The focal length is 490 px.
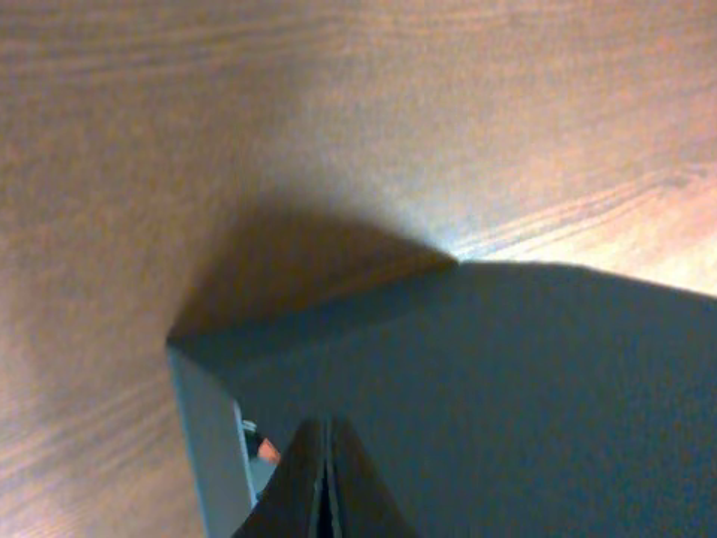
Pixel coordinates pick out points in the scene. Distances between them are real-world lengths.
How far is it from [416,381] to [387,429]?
3.2 cm

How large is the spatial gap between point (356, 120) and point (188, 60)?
0.098 meters

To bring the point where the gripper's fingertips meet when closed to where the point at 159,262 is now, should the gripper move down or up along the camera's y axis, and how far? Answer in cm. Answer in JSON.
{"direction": "up", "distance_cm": 3.7}

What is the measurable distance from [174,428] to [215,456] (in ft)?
0.141

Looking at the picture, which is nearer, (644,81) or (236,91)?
(236,91)

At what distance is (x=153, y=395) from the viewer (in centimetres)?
22.9

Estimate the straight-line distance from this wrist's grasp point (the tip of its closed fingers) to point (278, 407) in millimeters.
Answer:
68

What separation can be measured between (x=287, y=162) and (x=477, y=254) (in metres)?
0.156

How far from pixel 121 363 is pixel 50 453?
0.048 metres

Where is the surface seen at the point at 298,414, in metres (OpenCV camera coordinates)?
(-0.019, 0.046, 0.154)

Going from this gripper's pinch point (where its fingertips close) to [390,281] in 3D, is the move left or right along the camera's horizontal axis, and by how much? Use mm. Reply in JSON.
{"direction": "right", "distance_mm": 26}

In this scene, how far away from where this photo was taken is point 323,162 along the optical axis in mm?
274

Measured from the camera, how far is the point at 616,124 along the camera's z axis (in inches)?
17.03

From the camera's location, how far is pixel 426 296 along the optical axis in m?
0.266

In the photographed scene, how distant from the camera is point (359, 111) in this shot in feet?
0.934

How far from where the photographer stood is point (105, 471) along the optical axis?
0.219m

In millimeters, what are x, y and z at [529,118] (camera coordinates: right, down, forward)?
(127, -112, 369)

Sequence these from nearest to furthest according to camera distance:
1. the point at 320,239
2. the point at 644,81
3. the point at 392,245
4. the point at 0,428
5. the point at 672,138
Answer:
the point at 0,428
the point at 320,239
the point at 392,245
the point at 644,81
the point at 672,138

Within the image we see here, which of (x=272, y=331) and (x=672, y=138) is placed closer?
(x=272, y=331)

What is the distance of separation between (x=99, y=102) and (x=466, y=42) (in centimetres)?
23.7

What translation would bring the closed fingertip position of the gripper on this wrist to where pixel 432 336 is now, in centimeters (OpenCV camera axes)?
(3.8, -0.5, 11.5)

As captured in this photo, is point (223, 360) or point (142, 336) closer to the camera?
point (223, 360)

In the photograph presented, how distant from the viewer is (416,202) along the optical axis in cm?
31.3

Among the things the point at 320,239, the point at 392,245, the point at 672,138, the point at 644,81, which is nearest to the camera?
the point at 320,239

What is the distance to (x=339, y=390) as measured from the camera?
16.8cm

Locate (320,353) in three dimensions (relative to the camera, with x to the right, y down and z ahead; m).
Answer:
(-0.016, 0.034, 0.197)

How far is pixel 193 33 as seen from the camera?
230 mm
